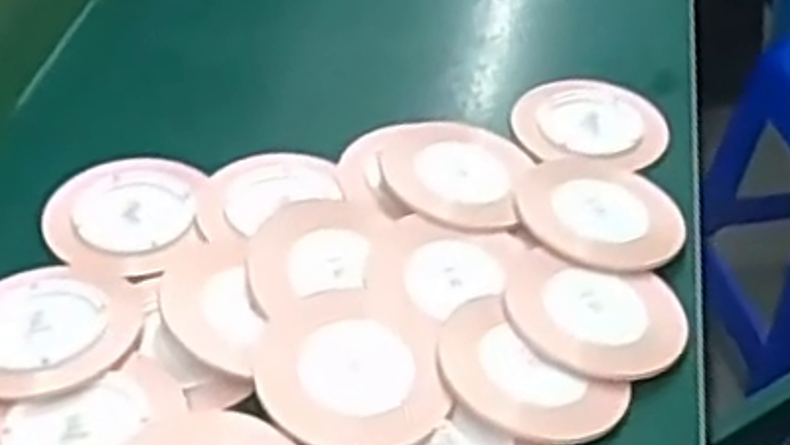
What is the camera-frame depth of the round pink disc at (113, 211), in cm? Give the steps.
Opposite edges: (40, 218), (198, 218)
True size across the view ≈ 9.3 cm
Size in pixels = 198 - 40 = 158 px
Focal length ≈ 1200 px
Distance = focal length · true size / size in pixels = 1200 · 9.3 / 158 = 70.6 cm
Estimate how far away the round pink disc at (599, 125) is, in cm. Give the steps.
Opposite edges: (510, 113), (670, 134)
True size across the view ≈ 10.7 cm
Size in pixels = √((670 - 510)² + (134 - 113)²) = 161 px
Distance = focal length · true size / size in pixels = 1200 · 10.7 / 161 = 79.8 cm
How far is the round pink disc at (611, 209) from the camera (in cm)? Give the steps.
Opposite edges: (516, 192), (686, 240)
True size across the view ≈ 10.6 cm
Size in pixels = √((686 - 516)² + (240 - 192)²) = 177 px
Distance = focal length · true size / size in pixels = 1200 · 10.6 / 177 = 71.9 cm
